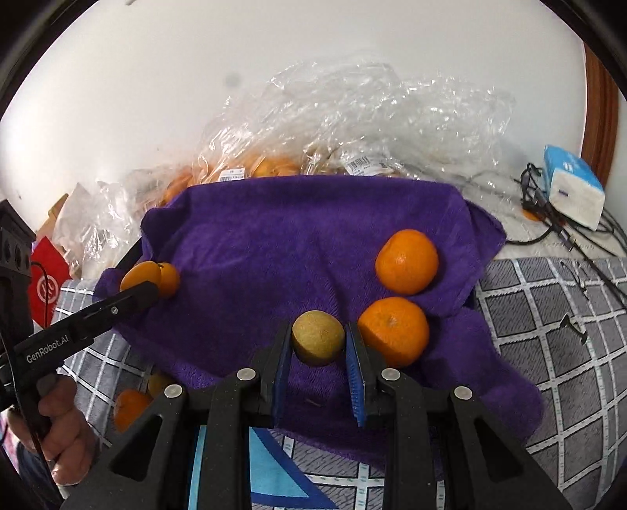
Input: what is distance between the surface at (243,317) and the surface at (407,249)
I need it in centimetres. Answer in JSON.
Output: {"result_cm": 12}
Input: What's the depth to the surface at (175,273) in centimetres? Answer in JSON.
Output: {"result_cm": 19}
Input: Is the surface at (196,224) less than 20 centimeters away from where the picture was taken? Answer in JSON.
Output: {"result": false}
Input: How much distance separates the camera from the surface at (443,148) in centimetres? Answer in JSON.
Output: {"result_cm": 25}
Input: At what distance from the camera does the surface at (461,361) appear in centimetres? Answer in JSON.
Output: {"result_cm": 10}
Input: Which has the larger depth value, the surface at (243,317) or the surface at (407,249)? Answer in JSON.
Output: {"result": "surface at (243,317)"}
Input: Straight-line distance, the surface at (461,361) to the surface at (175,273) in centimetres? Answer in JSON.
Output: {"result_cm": 23}
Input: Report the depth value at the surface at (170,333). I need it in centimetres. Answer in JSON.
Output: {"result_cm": 17}
